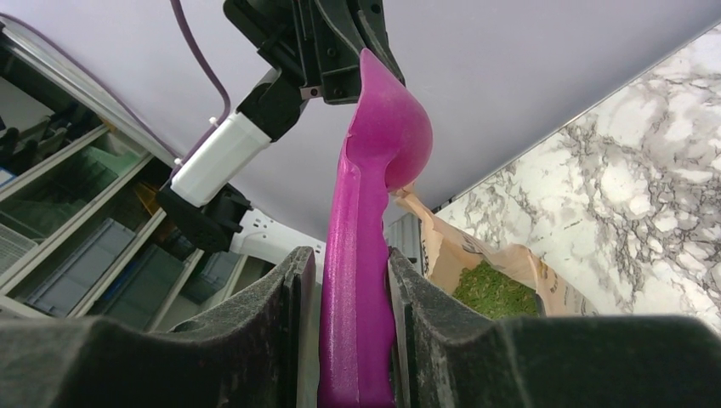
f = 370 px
By how much, and which way, is the bag near [454, 251] off to the side of the gripper (inches)? -> Right: 3.3 inches.
what depth is the scoop handle near [356, 314] at
I need it in inches. -> Around 4.4 inches.
How far ahead along the tool axis is the bag near [454, 251] from the TCP (inches)? -> Around 3.5 inches.
